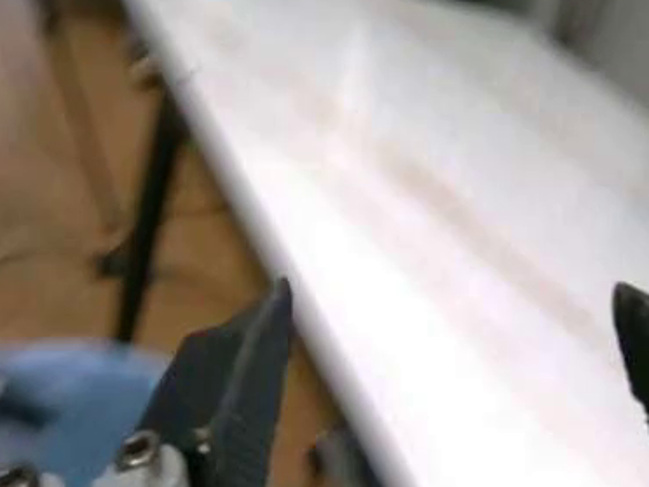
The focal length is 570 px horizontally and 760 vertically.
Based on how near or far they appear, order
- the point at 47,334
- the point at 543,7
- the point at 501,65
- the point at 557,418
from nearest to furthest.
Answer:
the point at 557,418
the point at 501,65
the point at 47,334
the point at 543,7

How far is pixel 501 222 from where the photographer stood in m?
0.456

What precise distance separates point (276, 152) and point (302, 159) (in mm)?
20

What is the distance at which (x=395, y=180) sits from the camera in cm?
45.7

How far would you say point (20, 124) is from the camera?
6.273 ft

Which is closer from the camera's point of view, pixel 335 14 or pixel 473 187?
pixel 473 187

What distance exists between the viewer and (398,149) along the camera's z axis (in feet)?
1.648

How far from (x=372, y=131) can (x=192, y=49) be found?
16.9 centimetres

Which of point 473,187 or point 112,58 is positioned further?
point 112,58

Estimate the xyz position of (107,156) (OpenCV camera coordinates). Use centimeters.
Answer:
(-68.1, -20.2, 190.7)

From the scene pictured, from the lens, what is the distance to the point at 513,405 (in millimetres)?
302

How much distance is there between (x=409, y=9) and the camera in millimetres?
869

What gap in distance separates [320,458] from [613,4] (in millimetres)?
2284

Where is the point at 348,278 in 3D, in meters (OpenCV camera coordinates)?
(0.016, 0.016, 0.349)

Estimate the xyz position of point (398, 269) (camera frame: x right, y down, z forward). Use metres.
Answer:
(0.050, 0.013, 0.369)

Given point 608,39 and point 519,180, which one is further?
point 608,39

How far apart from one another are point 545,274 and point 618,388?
0.309 ft

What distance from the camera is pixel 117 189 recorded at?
1.796 metres

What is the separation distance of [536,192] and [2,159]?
1.683 m

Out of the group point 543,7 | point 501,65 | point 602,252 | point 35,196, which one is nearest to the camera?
point 602,252

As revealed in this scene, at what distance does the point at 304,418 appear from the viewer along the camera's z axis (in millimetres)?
1336

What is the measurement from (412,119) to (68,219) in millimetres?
1340

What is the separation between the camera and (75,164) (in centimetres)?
183.1
